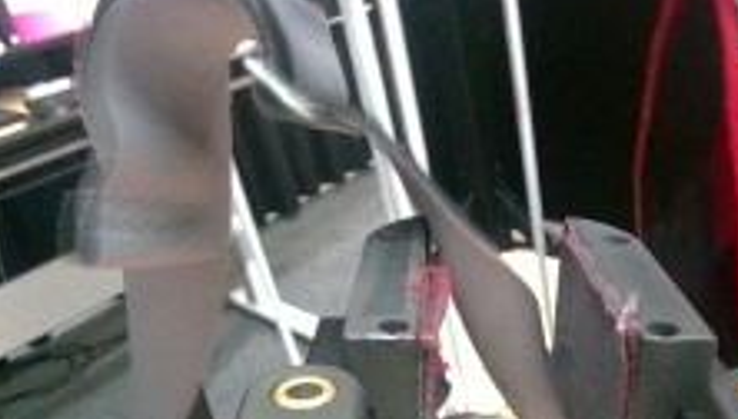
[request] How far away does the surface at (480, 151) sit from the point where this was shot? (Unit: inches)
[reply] 67.8in
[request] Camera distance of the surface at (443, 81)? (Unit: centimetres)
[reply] 167.1cm
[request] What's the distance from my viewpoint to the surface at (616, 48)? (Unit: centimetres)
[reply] 148.2cm
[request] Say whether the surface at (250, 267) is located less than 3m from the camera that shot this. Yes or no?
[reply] Yes
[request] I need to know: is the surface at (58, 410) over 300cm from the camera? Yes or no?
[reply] No
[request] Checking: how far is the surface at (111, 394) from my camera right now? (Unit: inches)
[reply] 74.2in
